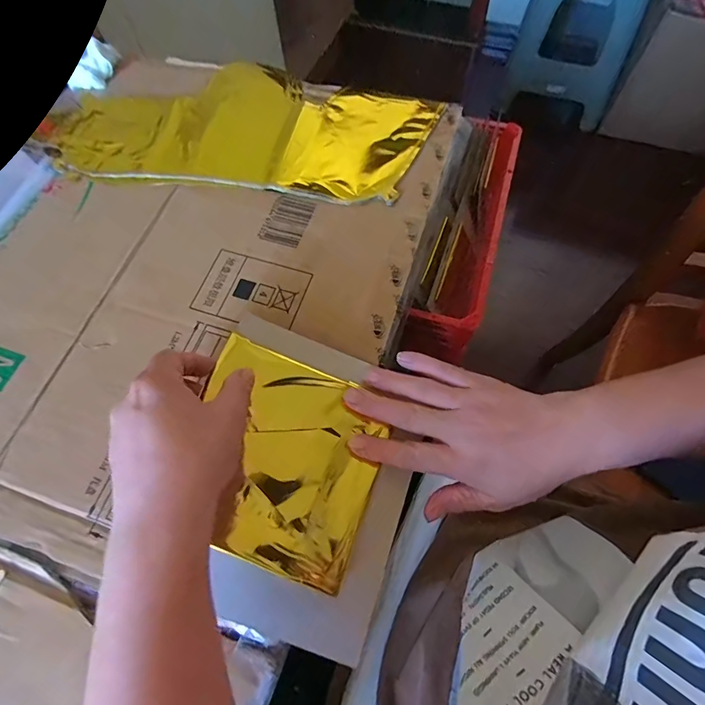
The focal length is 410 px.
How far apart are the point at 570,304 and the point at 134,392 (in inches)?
54.04

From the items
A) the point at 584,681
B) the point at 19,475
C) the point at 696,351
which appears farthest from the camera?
the point at 696,351

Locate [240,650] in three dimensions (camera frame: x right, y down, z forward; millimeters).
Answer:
(-69, 185, 257)

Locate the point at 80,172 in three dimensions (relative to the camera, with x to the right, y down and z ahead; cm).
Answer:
(-28.3, -18.7, 43.1)

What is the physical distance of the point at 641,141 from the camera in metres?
1.647

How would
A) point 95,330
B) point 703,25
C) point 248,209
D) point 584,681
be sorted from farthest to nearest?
point 703,25 > point 248,209 > point 95,330 > point 584,681

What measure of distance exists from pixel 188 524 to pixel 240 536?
8.2cm

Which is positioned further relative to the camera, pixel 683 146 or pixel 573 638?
pixel 683 146

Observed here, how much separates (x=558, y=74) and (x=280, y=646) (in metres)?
1.987

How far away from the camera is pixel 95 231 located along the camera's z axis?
398 millimetres

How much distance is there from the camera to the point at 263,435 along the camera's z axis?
0.296m

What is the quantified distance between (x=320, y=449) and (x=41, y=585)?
0.668ft

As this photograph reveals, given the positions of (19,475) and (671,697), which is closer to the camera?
(671,697)

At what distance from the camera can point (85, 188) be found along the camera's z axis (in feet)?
1.388

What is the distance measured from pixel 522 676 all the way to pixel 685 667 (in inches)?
4.49

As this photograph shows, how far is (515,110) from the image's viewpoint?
1710 millimetres

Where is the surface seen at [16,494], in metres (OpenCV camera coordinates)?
(-0.241, 0.102, 0.297)

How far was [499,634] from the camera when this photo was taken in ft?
0.917

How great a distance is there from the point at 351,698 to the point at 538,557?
0.712 feet

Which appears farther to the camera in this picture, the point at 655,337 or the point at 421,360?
the point at 655,337

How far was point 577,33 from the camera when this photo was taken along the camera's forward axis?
4.677ft

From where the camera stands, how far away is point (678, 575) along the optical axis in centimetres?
19.3

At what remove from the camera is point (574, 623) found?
0.264 metres
